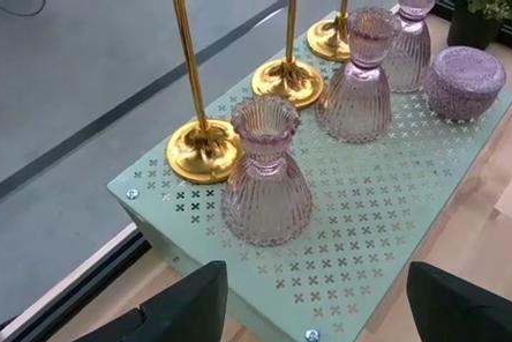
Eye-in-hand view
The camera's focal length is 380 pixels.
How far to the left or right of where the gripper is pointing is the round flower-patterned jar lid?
Right by 144 mm.

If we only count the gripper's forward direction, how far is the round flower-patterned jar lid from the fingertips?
235 mm.

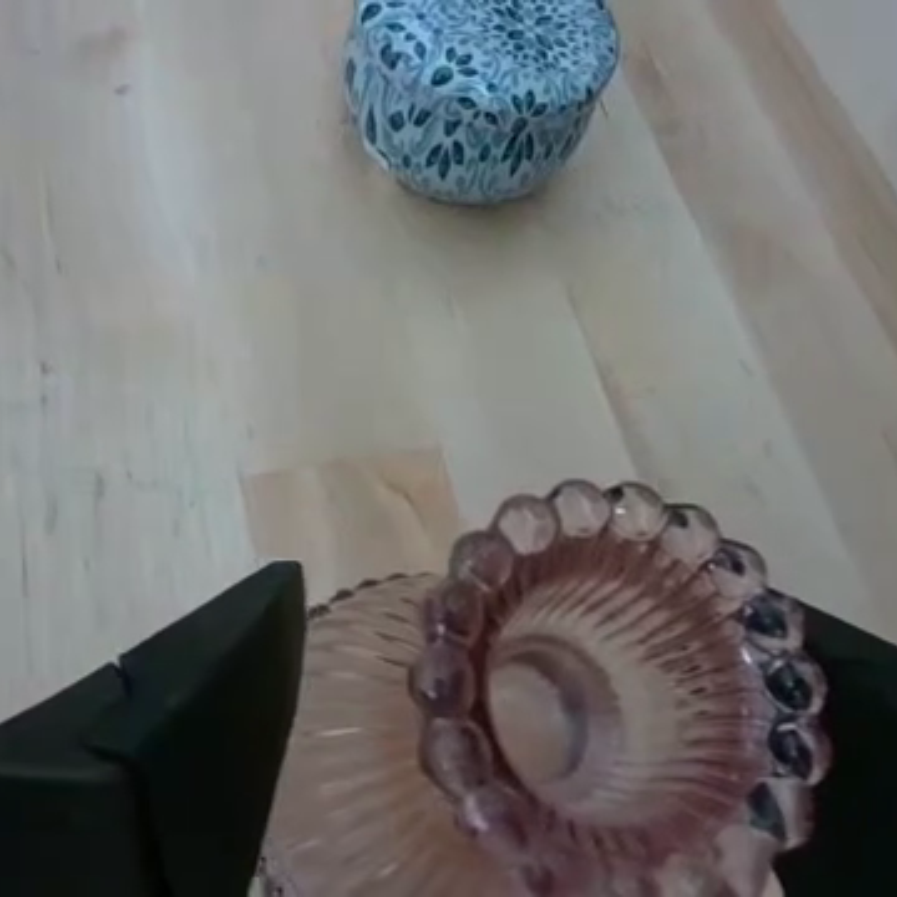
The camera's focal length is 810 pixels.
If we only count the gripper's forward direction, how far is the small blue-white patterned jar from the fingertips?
90 mm.

